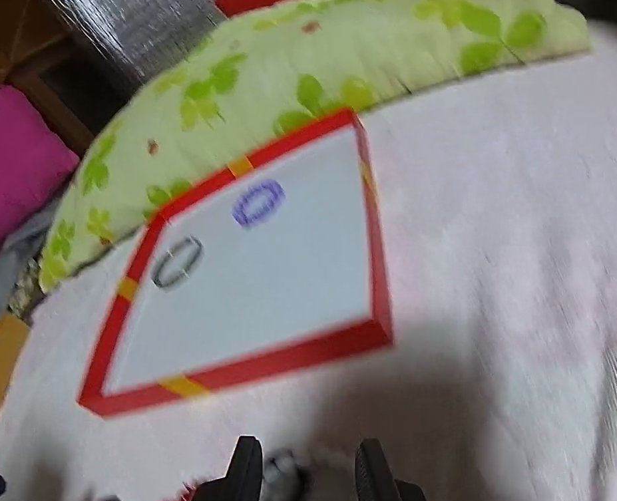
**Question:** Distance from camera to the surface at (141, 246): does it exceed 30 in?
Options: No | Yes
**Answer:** No

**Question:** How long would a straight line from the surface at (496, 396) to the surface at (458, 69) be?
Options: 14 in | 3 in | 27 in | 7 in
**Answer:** 14 in

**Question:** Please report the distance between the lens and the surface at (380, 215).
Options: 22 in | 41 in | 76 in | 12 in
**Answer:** 12 in

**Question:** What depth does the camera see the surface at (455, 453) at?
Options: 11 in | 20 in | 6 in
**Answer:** 6 in

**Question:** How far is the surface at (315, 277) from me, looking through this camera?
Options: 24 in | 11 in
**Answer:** 11 in

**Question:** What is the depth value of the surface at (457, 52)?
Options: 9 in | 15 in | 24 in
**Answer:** 15 in

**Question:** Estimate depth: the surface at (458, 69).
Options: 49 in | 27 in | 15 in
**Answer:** 15 in

